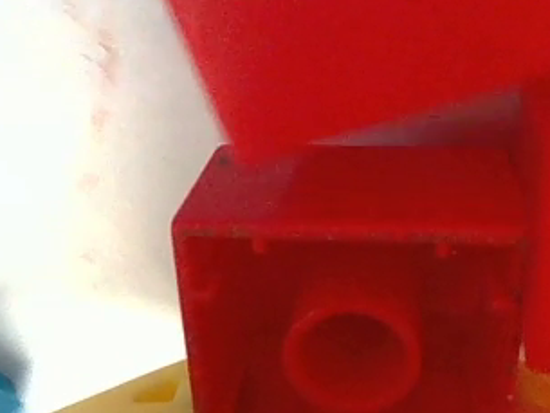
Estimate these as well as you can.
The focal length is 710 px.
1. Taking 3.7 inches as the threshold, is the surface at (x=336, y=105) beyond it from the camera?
Nope.
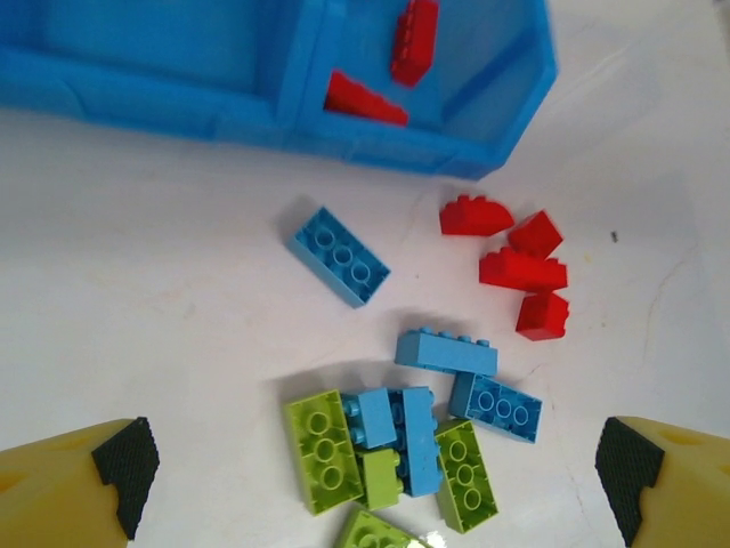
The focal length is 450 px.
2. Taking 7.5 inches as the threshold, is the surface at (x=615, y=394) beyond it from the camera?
Yep.
